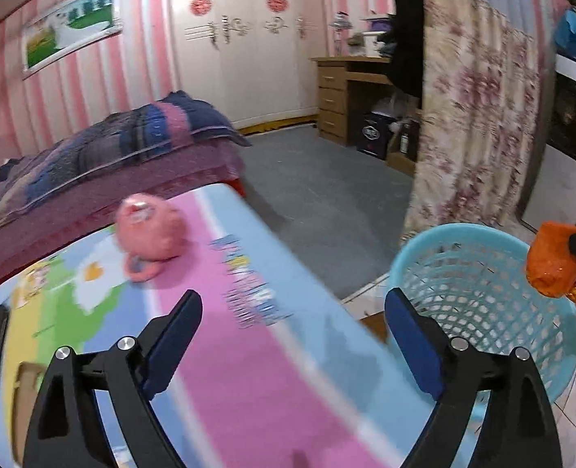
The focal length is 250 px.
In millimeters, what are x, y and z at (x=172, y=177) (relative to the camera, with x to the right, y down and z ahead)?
(-466, -224, 924)

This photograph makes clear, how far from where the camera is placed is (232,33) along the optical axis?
5.641 ft

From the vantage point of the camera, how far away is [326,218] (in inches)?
46.23

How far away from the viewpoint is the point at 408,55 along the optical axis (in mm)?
952

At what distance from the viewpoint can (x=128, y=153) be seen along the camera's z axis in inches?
31.47

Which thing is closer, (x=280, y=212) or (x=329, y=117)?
(x=280, y=212)

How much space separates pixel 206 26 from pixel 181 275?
2369 millimetres

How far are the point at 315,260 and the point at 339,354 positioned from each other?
78.6 centimetres

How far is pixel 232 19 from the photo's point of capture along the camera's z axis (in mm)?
1635

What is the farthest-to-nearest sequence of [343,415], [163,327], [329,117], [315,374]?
[329,117] > [315,374] > [343,415] > [163,327]

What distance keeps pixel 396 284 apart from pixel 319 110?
212.8 centimetres

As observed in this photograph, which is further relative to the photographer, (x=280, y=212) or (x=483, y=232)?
(x=280, y=212)

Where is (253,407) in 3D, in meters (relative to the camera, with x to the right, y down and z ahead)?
(-0.026, 0.129, 0.153)

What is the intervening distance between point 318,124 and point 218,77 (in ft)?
3.40

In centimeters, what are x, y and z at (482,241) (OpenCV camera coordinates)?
(25.8, 1.2, 26.1)

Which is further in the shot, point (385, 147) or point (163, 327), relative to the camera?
point (385, 147)

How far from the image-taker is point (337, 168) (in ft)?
5.25

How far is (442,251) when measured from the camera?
0.921ft

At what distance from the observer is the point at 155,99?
7.238ft

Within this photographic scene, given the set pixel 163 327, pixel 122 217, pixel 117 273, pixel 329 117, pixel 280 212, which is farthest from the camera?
pixel 329 117

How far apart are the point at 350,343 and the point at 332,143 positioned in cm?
201.6

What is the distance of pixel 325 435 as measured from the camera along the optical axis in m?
0.13

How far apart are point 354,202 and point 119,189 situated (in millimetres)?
1102
